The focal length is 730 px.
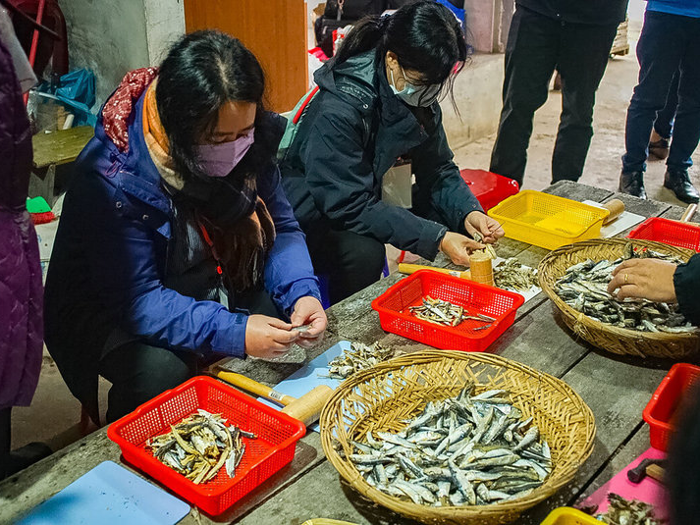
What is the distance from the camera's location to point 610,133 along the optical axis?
7390 millimetres

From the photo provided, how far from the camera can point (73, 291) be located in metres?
2.26

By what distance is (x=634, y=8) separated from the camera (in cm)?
1252

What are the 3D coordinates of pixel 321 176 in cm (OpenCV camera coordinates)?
(-12, -35, 295)

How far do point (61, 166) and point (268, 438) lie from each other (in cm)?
330

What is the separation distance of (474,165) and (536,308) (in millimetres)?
4186

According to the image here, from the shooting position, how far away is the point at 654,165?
6.42 meters

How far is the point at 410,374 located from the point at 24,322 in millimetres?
971

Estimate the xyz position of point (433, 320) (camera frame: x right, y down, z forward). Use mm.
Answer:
(275, 191, 2394)

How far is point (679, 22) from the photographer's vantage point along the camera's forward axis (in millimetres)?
4892

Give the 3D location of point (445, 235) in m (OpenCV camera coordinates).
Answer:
(0.37, -0.11, 2.86)

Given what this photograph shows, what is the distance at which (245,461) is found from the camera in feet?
5.80

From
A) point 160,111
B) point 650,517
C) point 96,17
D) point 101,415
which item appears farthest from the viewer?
point 96,17

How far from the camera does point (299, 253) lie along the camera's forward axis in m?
2.62

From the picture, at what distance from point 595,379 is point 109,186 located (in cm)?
150

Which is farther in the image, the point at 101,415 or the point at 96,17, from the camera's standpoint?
the point at 96,17

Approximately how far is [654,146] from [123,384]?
569cm

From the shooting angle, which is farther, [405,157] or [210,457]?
[405,157]

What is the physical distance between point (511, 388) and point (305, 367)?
1.98 feet

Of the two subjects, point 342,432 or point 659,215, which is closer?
point 342,432

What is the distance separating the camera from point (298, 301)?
239 cm

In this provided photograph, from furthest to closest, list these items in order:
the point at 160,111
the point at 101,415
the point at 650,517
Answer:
the point at 101,415
the point at 160,111
the point at 650,517

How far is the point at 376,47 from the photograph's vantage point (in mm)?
2970
